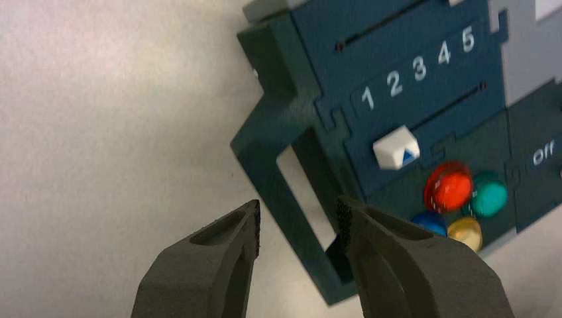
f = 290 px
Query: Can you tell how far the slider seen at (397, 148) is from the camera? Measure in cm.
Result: Depth: 13.4cm.
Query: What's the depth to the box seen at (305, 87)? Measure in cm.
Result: 12.4cm or so.
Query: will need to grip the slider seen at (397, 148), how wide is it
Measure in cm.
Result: Roughly 2.1cm.
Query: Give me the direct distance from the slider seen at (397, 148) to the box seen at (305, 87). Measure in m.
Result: My estimate is 0.052m.
